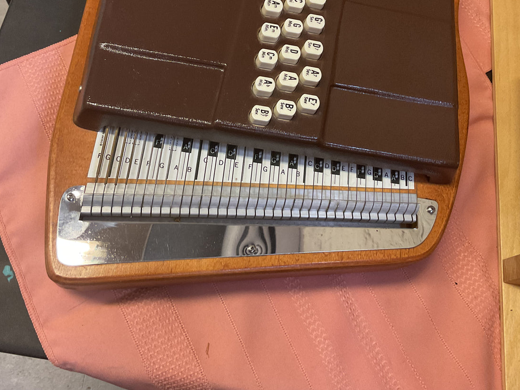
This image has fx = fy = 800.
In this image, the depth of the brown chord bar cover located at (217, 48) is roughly 61.2 cm.
